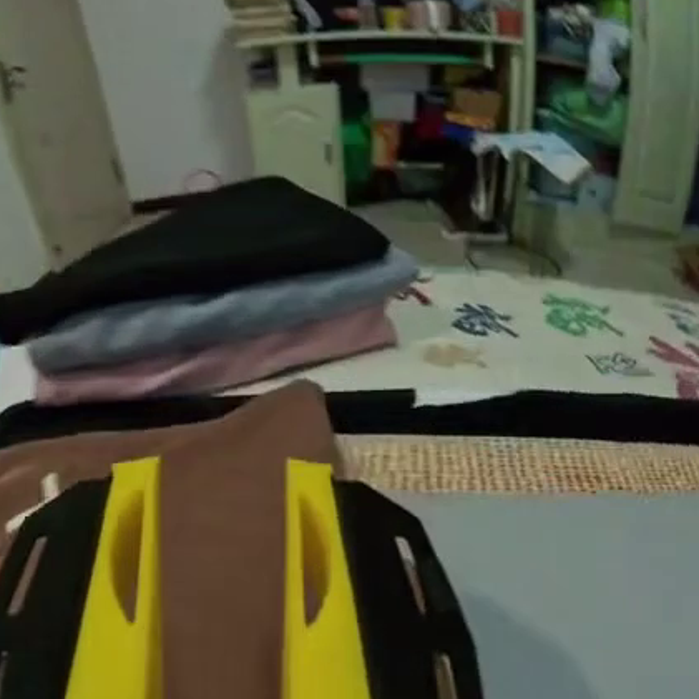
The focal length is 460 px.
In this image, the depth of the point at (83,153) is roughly 305.4cm.
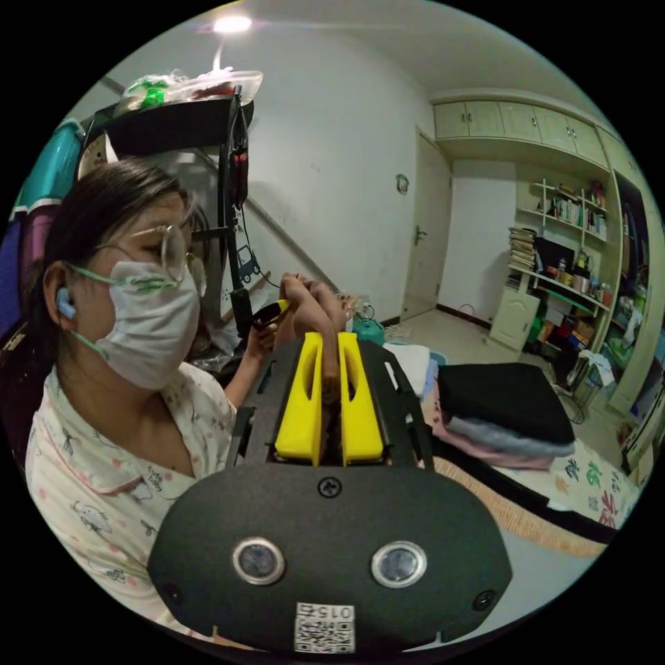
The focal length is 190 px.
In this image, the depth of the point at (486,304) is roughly 275.9cm.
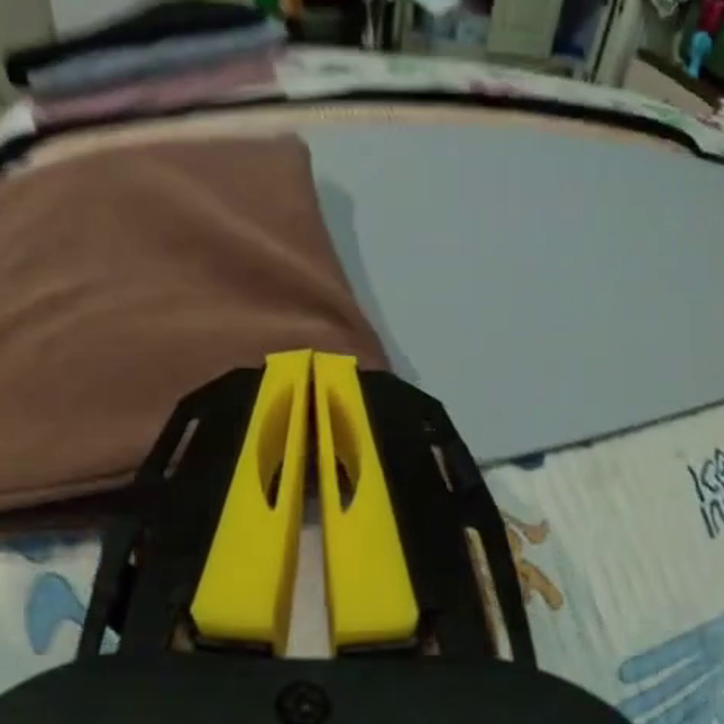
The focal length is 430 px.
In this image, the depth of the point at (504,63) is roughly 302.3cm.
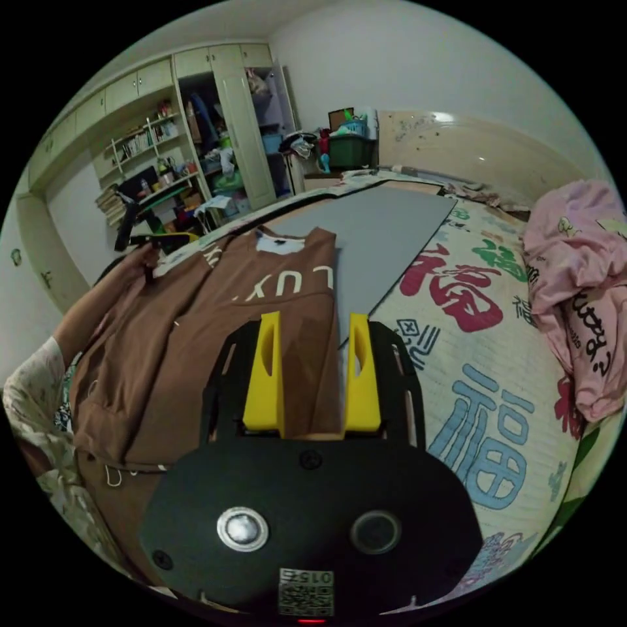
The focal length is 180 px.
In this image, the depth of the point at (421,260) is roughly 40.5cm.
